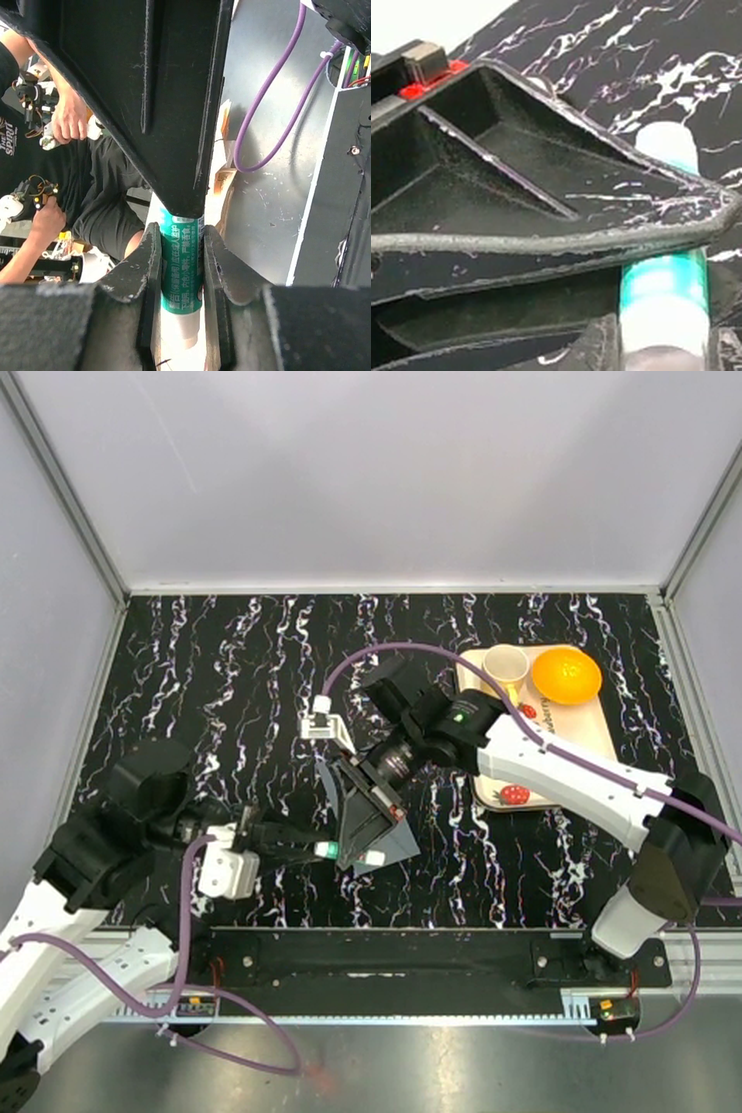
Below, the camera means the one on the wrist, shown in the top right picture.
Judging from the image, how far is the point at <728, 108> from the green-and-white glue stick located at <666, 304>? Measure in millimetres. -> approx 431 millimeters
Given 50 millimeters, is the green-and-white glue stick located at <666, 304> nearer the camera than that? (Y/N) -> N
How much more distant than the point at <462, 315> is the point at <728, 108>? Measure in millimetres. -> Around 374 millimeters, I think.
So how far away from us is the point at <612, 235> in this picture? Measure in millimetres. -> It's 146 millimeters away.
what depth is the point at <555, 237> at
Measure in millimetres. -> 149 millimeters, roughly.
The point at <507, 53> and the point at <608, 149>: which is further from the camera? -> The more distant is the point at <507, 53>.
